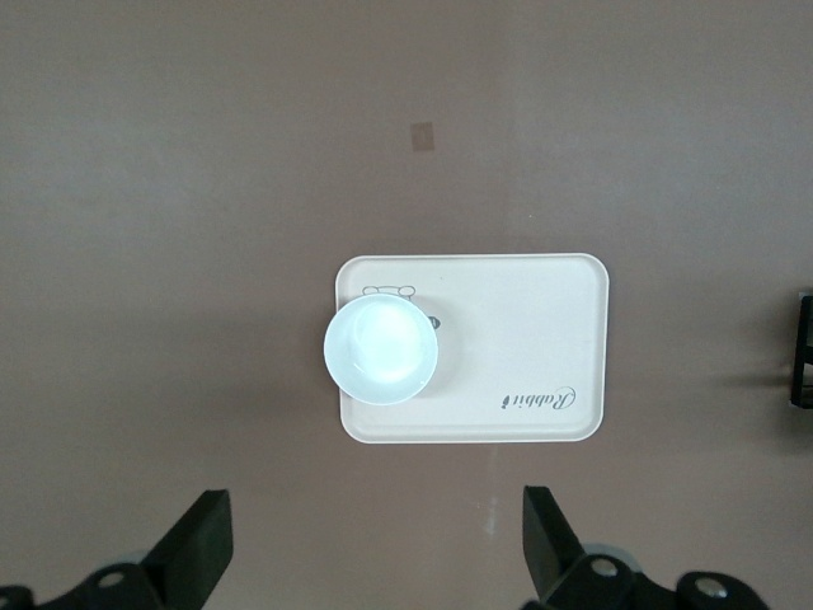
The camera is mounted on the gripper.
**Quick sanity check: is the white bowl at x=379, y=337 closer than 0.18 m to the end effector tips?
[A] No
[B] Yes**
[A] No

